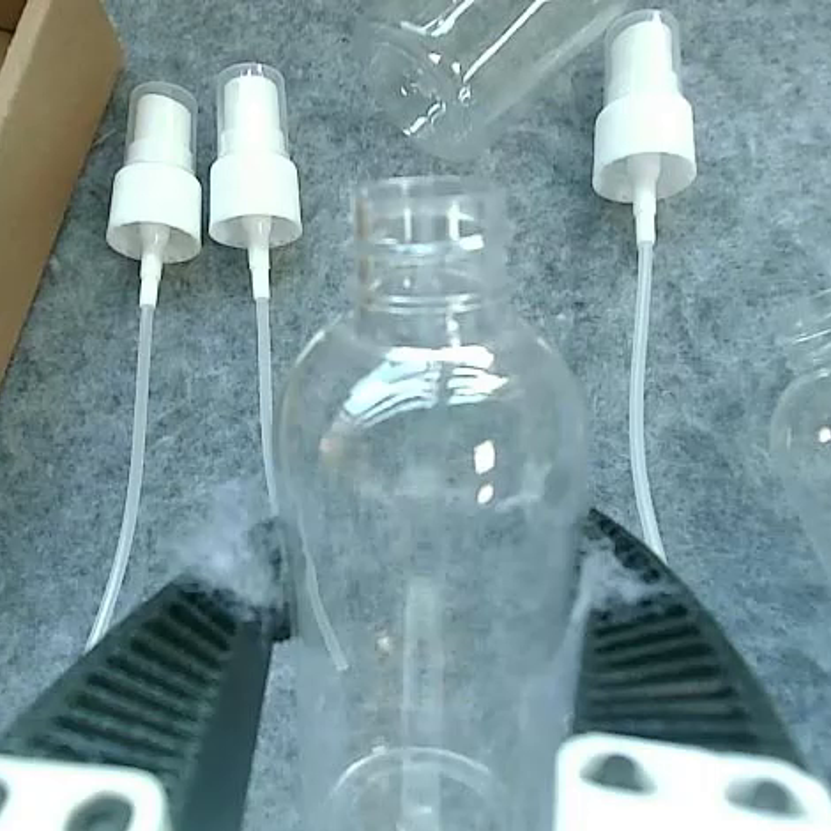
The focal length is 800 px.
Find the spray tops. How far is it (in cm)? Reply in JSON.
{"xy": [251, 160], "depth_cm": 19.2}
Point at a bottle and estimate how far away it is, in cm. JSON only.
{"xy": [435, 531], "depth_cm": 10.9}
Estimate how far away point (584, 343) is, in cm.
19.5
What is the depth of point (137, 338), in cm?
20.6
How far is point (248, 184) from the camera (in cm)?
19.0
